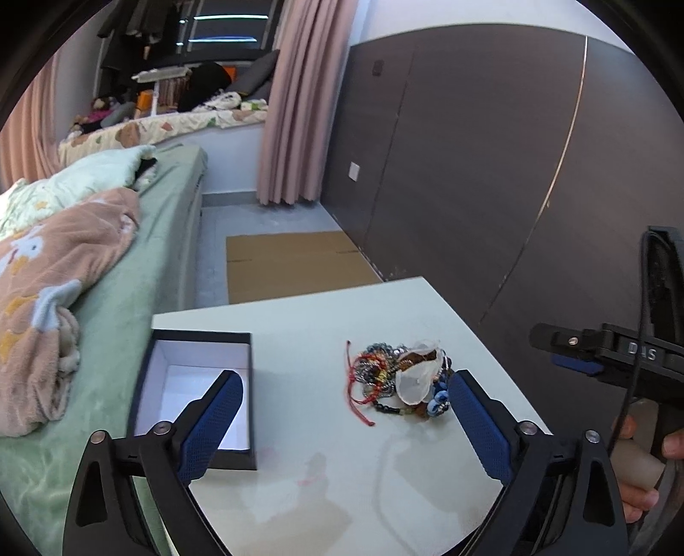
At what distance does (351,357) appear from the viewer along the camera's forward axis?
31.0 centimetres

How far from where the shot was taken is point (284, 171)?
1.46 meters

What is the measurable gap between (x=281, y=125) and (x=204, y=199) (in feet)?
2.25

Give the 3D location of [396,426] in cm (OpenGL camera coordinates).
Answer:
(5.5, -13.5, -25.0)

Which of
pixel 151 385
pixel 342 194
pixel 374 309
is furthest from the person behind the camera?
pixel 342 194

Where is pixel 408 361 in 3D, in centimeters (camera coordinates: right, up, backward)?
(7.2, -7.2, -28.6)

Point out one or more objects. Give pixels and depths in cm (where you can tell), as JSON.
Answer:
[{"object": "empty black box", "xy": [195, 393]}, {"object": "white table", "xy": [325, 428], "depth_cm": 23.7}]

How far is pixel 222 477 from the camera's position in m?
0.17

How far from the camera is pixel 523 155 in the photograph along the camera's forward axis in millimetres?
511

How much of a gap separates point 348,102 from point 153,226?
1358mm

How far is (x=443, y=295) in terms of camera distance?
88.4 centimetres

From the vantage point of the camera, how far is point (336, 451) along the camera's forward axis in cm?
21.9

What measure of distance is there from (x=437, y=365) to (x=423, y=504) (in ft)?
0.48

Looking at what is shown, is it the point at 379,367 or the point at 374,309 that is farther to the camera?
the point at 374,309

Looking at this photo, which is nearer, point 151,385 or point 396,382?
point 151,385

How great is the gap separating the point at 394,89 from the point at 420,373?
1.21m

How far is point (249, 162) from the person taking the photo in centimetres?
146.3

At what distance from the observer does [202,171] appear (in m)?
1.21
